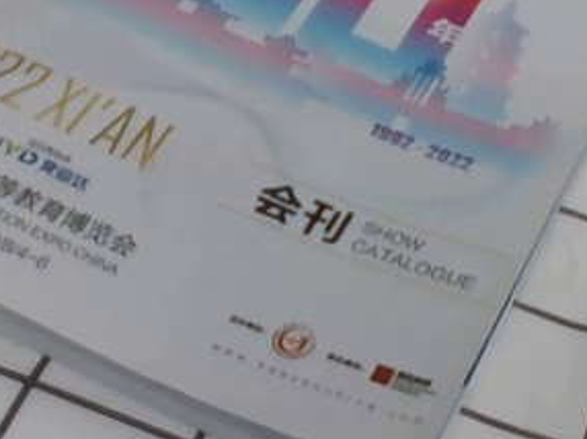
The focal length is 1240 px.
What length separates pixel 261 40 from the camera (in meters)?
0.413

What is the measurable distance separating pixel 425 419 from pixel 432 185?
78 millimetres

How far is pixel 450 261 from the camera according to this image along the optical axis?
366mm

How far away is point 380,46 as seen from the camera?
16.31 inches

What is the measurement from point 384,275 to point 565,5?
136mm

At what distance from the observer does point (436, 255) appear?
14.44 inches

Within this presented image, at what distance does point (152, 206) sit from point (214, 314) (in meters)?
0.042

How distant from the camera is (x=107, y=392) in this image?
345 millimetres

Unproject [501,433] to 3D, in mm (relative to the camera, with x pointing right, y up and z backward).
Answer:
(58, -60, -346)

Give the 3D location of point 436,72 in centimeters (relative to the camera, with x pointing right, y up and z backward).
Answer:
(4.7, 4.8, -41.0)

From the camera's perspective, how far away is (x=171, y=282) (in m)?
0.355

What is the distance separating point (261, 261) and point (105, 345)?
51mm

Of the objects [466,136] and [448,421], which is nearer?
[448,421]

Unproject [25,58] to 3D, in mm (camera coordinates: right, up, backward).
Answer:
(-85, 51, -401)

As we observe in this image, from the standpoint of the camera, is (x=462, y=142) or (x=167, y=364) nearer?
(x=167, y=364)

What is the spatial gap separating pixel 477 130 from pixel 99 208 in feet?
0.400

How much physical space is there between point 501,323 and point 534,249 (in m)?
0.028

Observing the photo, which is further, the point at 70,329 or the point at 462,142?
the point at 462,142

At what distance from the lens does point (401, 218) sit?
37.3cm

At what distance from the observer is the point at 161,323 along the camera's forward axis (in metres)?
0.346

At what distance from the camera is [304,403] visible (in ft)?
1.097
